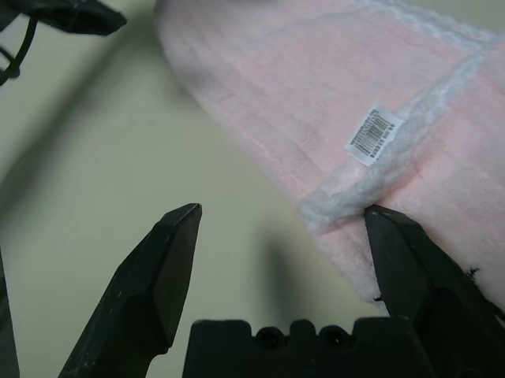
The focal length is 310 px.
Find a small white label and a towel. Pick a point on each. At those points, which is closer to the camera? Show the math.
Small white label: pixel (381, 125), depth ≈ 14.9 cm
Towel: pixel (289, 72), depth ≈ 19.3 cm
Depths: 14.9 < 19.3
Closer to the camera: small white label
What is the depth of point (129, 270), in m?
0.082
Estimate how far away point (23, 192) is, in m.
0.274
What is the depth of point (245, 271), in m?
0.160
